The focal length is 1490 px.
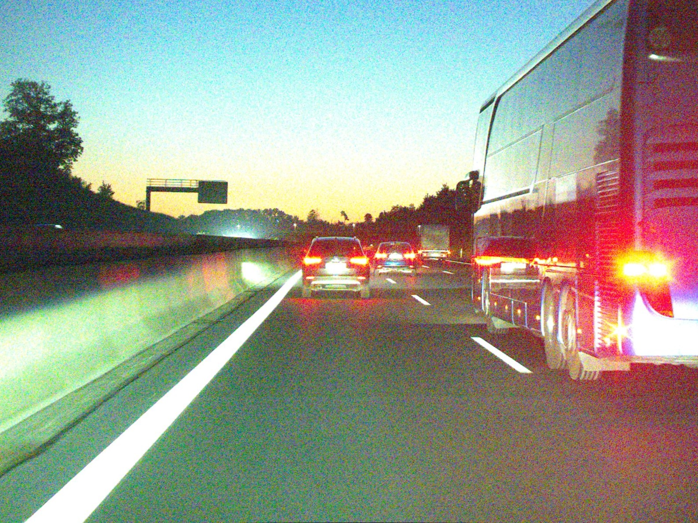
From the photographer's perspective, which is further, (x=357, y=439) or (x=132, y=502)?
(x=357, y=439)

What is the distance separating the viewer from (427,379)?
1597 cm

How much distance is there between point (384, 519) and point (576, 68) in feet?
31.7

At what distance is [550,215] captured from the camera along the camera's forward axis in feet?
60.1

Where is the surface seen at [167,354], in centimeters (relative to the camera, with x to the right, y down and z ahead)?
(-231, 118, 1902)

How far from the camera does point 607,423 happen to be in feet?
40.1

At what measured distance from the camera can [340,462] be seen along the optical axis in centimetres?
1004

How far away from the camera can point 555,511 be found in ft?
27.2

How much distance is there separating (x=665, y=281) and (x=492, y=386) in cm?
366

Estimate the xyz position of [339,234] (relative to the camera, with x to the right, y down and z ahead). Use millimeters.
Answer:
(-239, -672, 37008)

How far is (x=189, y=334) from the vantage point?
23007 millimetres

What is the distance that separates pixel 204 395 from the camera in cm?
1406

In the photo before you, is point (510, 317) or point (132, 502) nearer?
point (132, 502)

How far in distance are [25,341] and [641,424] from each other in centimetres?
528

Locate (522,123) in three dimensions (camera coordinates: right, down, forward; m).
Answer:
(2.48, -1.95, 21.34)

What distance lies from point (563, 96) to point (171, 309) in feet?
27.6

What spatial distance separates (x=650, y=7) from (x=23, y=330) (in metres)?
5.94

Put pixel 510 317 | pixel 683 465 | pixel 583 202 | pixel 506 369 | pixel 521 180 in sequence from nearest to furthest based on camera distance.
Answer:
pixel 683 465
pixel 583 202
pixel 506 369
pixel 521 180
pixel 510 317

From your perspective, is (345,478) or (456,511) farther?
(345,478)

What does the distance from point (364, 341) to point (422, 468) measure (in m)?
11.9

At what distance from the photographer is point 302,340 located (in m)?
21.6

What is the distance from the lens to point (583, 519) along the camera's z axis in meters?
7.99

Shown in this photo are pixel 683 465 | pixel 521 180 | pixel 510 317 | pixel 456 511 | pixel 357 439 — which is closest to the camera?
pixel 456 511
